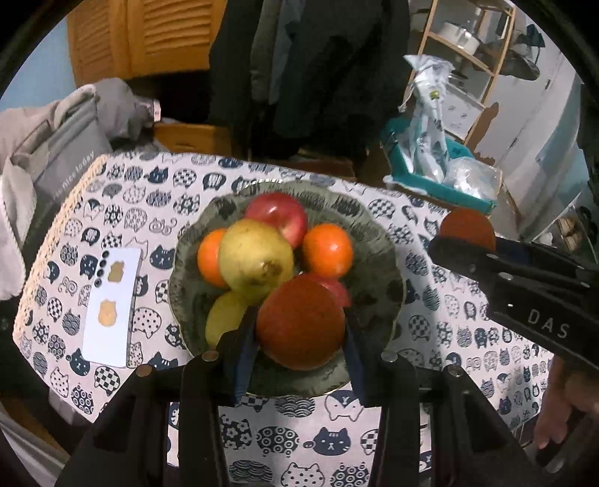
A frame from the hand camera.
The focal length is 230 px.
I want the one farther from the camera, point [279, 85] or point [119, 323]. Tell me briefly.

Looks like point [279, 85].

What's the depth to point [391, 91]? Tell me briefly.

It's about 42.1 centimetres away.

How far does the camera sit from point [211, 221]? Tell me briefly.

25.9 centimetres from the camera.

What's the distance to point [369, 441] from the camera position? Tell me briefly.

17.0 centimetres.

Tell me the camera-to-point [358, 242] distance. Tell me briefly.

That's 28.5 centimetres.

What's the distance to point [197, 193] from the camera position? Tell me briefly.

The depth is 30.8 centimetres.

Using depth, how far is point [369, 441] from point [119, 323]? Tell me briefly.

30.6 centimetres or so.

